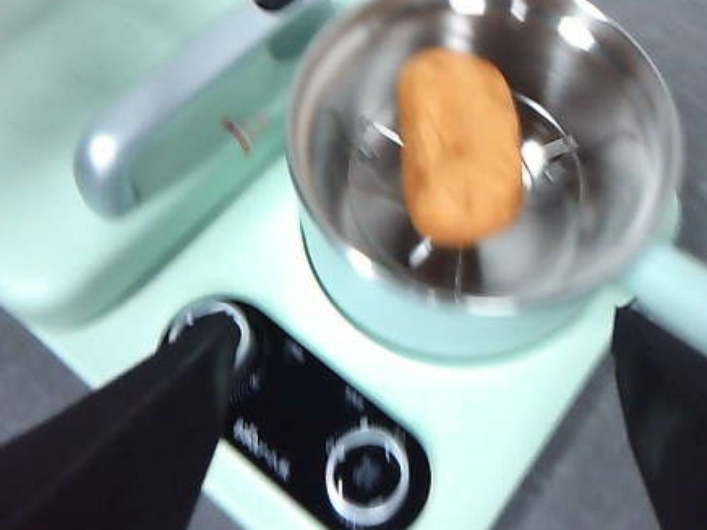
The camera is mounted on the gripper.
Operator: Work out how long the control panel is.
Robot: ~9.4 centimetres
Operator: Along the viewing direction, how far away is the control panel?
Robot: ~31.1 centimetres
